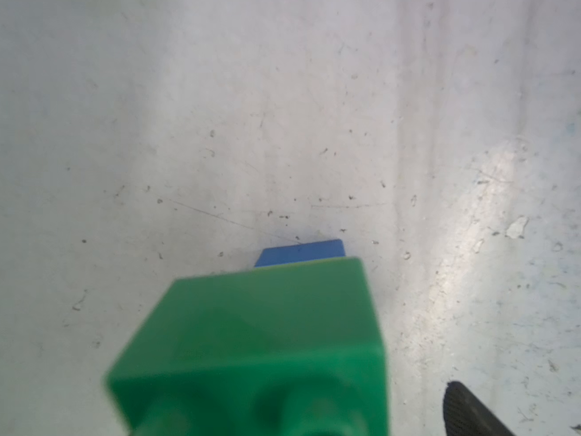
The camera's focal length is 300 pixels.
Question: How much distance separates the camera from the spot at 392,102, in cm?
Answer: 9.7 cm

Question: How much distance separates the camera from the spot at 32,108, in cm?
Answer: 10.4 cm

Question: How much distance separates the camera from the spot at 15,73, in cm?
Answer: 10.2 cm

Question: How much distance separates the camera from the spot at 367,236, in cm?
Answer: 10.7 cm

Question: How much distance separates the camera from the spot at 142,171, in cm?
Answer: 10.6 cm

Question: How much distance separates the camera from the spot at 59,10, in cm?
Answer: 9.8 cm

